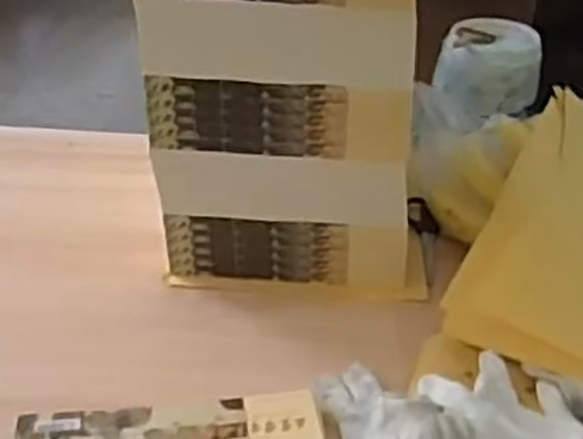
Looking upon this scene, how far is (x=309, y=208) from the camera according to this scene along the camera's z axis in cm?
94.8

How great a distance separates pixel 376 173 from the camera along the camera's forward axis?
92.0 centimetres

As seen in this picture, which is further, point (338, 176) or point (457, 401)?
point (338, 176)

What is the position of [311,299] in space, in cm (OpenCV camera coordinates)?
(2.2, 8.7, 98.9)

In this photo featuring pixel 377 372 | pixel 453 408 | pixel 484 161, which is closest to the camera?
pixel 453 408

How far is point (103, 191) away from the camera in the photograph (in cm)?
119.7

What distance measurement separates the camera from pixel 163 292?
1025mm

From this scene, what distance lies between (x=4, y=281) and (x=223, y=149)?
0.36m

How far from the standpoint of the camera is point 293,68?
866 mm

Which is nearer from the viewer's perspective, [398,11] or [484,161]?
[398,11]

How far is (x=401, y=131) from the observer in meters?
0.90

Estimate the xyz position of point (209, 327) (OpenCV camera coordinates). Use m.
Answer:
(-0.087, 0.115, 0.974)

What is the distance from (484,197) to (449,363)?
23.5 cm

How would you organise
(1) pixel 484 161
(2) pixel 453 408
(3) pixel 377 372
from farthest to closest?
(1) pixel 484 161
(3) pixel 377 372
(2) pixel 453 408

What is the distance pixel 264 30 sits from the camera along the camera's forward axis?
0.85 meters

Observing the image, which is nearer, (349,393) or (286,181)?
(349,393)

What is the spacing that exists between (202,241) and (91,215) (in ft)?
0.88

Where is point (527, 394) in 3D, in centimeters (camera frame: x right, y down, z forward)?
(22.3, 16.6, 85.3)

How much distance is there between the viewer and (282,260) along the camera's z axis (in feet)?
3.23

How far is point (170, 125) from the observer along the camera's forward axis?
0.90 m

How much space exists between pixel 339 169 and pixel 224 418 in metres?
0.27

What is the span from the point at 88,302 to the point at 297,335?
249 mm

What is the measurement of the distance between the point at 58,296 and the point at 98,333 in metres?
0.10
